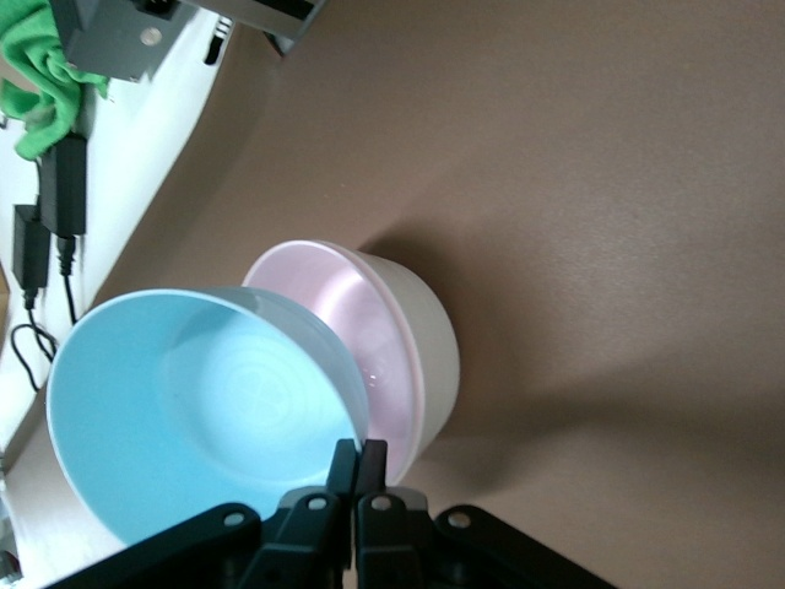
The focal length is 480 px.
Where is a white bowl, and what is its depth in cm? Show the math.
Position in the image: (432, 338)
Opposite edges: (303, 240), (442, 427)
Span in pixels = √((442 - 303)² + (427 - 240)²) = 233 px
True span ≈ 11.0 cm
Distance from the camera = focal length · true span / span in pixels = 480 · 11.0 / 233 = 22.7 cm
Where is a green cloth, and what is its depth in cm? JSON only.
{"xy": [37, 74], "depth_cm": 47.3}
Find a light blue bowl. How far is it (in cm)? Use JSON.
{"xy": [184, 419], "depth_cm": 19.7}
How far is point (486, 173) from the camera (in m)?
0.205
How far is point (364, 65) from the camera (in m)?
0.243
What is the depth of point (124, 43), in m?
0.370
